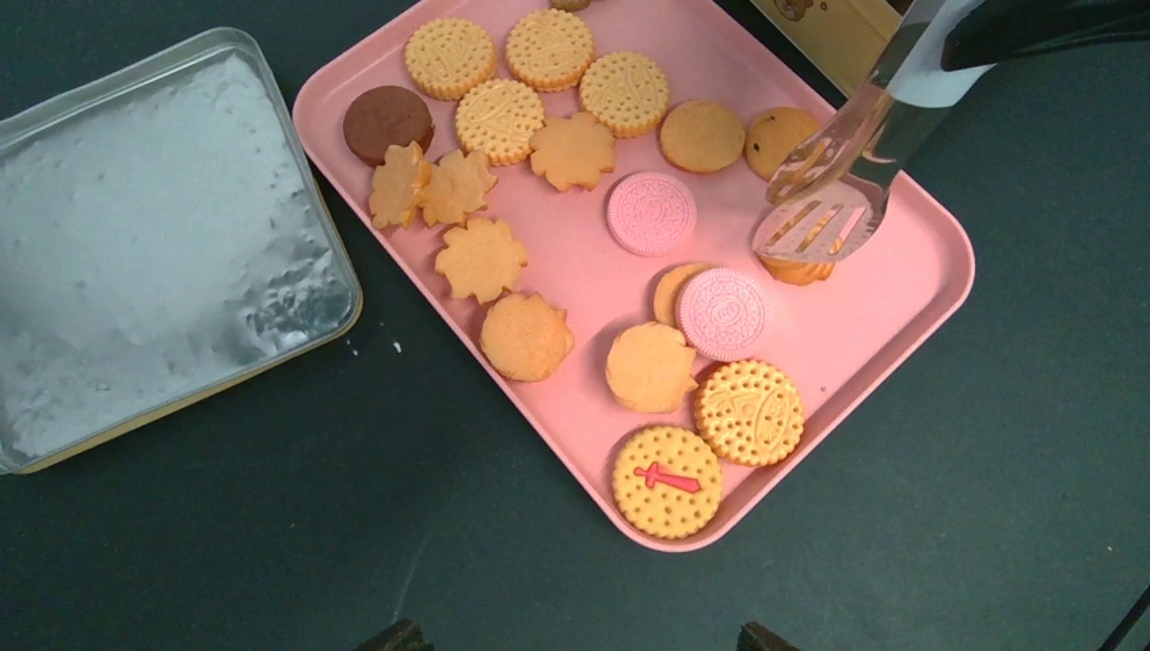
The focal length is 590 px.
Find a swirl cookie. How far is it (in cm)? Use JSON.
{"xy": [624, 91], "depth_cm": 30.3}
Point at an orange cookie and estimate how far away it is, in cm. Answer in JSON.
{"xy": [669, 475], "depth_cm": 25.7}
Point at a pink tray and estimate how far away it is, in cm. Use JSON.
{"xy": [856, 319], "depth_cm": 28.1}
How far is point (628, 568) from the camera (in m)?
0.256
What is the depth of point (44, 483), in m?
0.270
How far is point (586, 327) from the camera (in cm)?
28.1
